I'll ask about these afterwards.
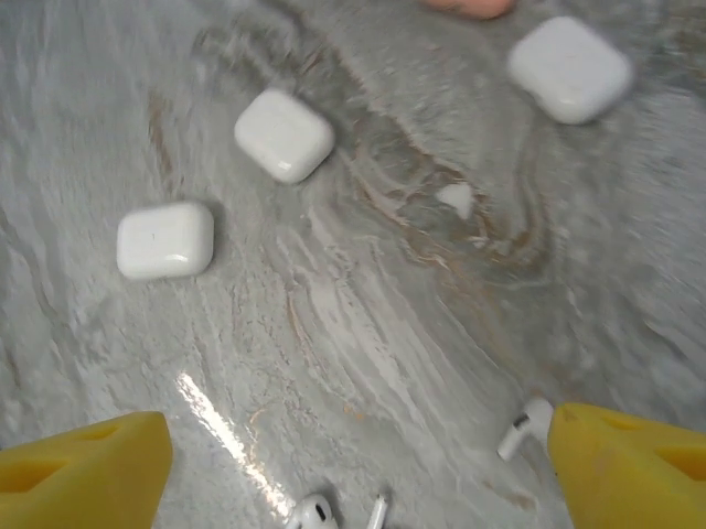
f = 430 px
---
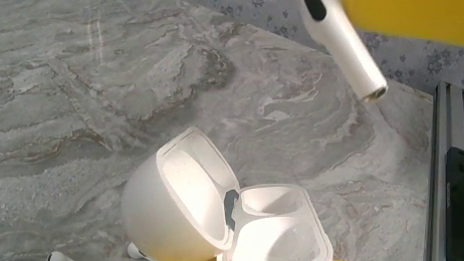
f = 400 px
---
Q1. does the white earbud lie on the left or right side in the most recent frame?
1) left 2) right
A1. 2

